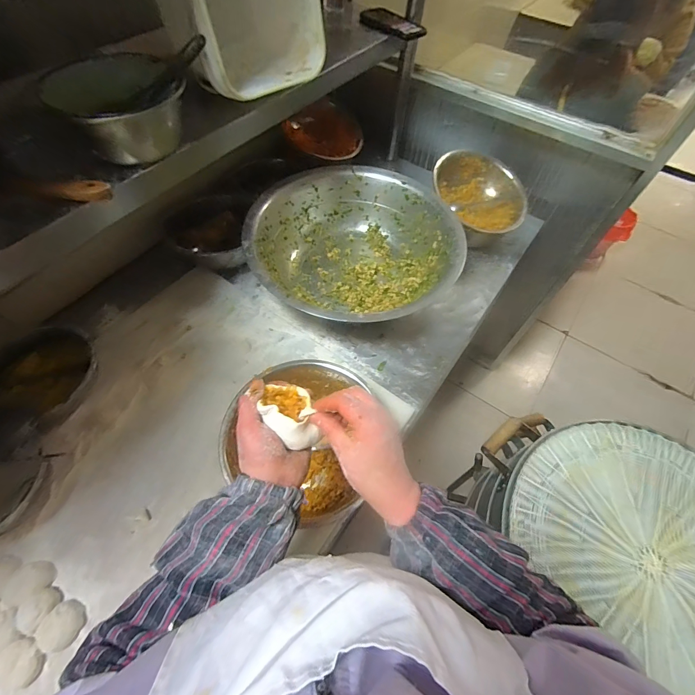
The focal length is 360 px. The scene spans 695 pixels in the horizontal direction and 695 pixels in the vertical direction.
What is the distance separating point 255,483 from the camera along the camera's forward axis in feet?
1.08

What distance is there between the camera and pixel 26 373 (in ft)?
2.04

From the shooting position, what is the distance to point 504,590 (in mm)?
303

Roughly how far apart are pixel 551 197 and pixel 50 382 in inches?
52.17

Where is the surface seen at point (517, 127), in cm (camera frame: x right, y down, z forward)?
(47.6, -61.6, 99.6)

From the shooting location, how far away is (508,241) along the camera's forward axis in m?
1.01

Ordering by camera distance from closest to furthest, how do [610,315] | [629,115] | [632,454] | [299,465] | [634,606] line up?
[299,465], [634,606], [632,454], [629,115], [610,315]

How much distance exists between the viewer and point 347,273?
92.0 cm

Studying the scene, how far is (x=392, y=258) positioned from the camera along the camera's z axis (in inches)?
37.36

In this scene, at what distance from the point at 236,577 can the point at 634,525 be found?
782 mm

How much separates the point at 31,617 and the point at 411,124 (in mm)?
1424

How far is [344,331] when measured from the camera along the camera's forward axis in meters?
0.82

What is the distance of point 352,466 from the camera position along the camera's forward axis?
1.071 feet

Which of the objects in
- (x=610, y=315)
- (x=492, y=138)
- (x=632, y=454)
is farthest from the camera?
(x=610, y=315)

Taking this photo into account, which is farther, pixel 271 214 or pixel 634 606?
pixel 271 214

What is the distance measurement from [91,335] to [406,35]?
3.271ft

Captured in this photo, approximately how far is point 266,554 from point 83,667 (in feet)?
0.50

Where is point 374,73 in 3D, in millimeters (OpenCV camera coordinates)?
(82, -839, 1087)

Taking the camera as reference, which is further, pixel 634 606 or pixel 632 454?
pixel 632 454

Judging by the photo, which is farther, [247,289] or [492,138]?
[492,138]

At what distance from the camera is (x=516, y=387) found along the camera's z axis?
1631 mm

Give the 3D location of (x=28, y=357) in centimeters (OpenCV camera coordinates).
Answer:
(-56.6, 1.7, 63.1)

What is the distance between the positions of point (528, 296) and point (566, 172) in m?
0.41
